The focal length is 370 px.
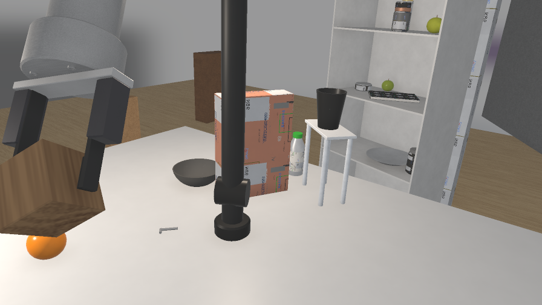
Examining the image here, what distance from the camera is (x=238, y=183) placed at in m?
0.790

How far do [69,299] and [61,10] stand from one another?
564 mm

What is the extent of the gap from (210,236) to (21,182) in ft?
2.083

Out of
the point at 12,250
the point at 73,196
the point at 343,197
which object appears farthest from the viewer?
the point at 343,197

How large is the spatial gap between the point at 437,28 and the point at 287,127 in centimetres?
93.1

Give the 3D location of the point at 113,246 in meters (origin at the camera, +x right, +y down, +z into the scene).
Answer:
(-0.336, 0.201, 0.785)

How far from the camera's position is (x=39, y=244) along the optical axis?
0.704 meters

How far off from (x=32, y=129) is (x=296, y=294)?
0.540 m

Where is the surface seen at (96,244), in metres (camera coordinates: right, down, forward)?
(-0.375, 0.197, 0.790)

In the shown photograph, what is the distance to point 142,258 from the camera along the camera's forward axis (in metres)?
0.754

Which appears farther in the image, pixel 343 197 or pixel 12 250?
pixel 343 197

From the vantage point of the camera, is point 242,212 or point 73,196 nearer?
point 73,196

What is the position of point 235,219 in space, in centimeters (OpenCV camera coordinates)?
(-8.0, 14.8, 81.8)

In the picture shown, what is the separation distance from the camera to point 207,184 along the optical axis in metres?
1.051

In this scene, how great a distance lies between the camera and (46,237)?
71.1 cm

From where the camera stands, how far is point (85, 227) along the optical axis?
846 mm

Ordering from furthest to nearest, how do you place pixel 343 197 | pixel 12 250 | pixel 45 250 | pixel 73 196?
pixel 343 197 > pixel 12 250 > pixel 45 250 > pixel 73 196

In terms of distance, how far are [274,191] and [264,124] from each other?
20.5cm

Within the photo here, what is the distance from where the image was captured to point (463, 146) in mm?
2159

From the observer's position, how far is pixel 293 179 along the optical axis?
3.739ft

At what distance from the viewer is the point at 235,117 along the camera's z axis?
735 millimetres

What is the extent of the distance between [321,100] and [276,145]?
0.170 m
